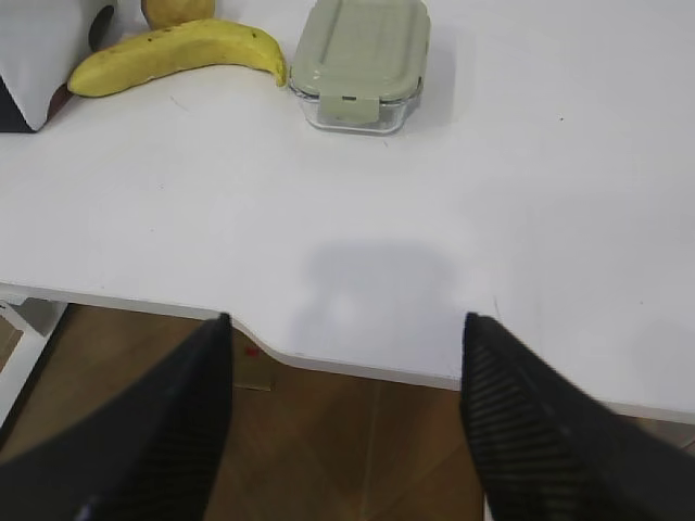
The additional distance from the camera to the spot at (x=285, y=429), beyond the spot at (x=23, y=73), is 687 millimeters.
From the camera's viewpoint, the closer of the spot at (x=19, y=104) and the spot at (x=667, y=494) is the spot at (x=667, y=494).
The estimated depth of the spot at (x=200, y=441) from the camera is 97 millimeters.
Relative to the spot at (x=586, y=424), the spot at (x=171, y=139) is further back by 382 millimeters.
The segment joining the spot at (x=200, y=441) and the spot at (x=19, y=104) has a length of 441 millimeters.
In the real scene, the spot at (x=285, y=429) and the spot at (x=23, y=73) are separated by 876 millimeters, point to point.
